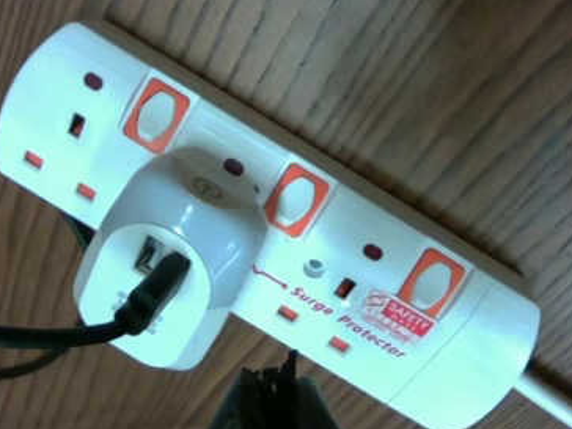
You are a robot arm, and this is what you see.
which is nearer, the spot at (98, 357) or the spot at (98, 205)
Return JSON.
Answer:
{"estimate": "spot at (98, 205)"}
What is the distance between the spot at (113, 241) and the spot at (272, 43), measured point to point? Measure in centimetres. Return JSON.
Answer:
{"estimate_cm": 8.5}
Answer this for the image: the spot at (454, 286) closer to the camera than the spot at (113, 241)? Return JSON.
Answer:
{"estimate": false}
In this picture, how far from the camera is the spot at (483, 223)? Measure in centimetres. Return JSON.
Answer:
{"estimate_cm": 18.5}
Is the camera closer to the spot at (272, 43) than to the spot at (58, 321)? Return JSON.
Answer:
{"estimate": true}
